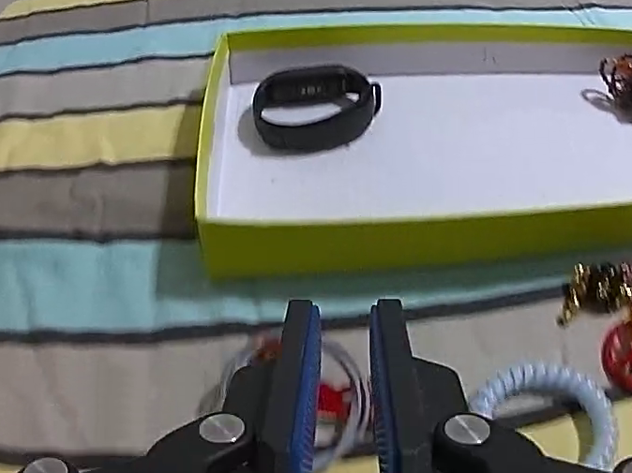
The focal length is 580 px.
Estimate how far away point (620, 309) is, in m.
0.217
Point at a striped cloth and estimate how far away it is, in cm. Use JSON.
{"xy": [21, 300], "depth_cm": 20.8}
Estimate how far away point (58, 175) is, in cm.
26.5
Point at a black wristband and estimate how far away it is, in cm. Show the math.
Location: (312, 84)
Endpoints: (253, 115), (379, 102)
Span in pixels = sqrt((379 - 253)^2 + (115 - 102)^2) = 127 px
Physical span ≈ 6.9 cm
Distance = focal length * physical span / span in pixels = 580 * 6.9 / 127 = 31.5 cm
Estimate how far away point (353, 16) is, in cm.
40.2
